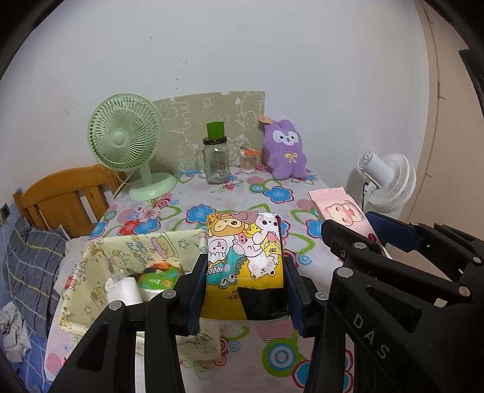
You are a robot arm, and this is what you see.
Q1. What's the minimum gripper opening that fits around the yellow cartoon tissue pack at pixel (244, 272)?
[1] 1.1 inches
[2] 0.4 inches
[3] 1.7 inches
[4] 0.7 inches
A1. 3

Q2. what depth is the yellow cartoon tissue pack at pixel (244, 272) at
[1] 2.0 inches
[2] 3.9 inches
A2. 2

